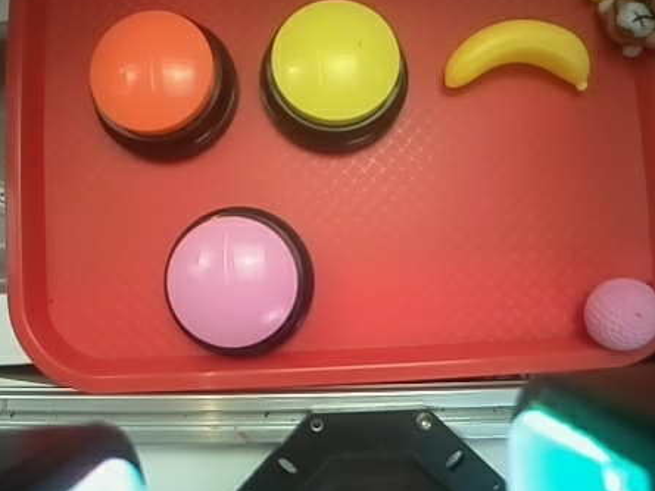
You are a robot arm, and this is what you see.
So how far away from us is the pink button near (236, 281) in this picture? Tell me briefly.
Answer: Close to 0.262 m.
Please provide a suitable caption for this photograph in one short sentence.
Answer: Three round buttons, a banana and a ball rest on a tray.
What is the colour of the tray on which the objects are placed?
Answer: The tray is red.
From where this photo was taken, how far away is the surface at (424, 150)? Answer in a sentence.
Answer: Its depth is about 0.302 m.
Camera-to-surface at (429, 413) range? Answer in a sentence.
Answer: That's 0.267 m.
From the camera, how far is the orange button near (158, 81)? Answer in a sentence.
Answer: It's about 0.271 m away.
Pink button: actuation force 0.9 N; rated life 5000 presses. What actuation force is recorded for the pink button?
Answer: 0.9 N
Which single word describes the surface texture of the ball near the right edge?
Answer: Dimpled
